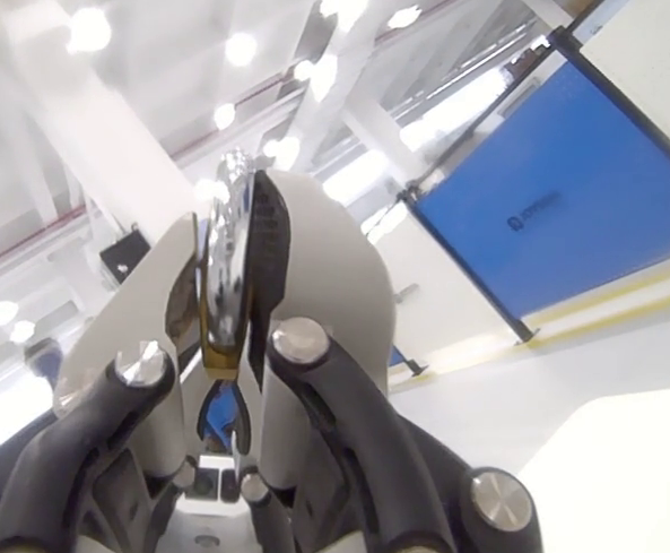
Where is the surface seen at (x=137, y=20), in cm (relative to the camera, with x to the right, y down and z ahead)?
(-123.7, -162.7, 318.4)

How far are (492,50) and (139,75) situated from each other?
3.946m

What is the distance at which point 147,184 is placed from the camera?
2445 mm

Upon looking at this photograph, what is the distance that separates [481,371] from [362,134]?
9.815ft

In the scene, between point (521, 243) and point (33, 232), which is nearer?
point (521, 243)

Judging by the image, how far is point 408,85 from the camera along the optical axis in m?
5.986

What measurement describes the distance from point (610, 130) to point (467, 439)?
1.546 metres

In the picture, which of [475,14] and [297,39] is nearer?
[297,39]

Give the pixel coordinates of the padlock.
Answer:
[225, 282]

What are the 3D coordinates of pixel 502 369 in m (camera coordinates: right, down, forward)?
(0.943, 0.518, 3.340)

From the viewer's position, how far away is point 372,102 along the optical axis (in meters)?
5.698

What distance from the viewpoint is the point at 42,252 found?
14.878 feet

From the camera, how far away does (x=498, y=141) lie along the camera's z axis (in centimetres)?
278.1

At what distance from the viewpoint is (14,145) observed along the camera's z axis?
11.115ft

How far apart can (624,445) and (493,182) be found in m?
2.516

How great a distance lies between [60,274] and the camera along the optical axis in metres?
5.165

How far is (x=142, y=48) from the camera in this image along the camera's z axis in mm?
3422

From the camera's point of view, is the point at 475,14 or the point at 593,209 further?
the point at 475,14
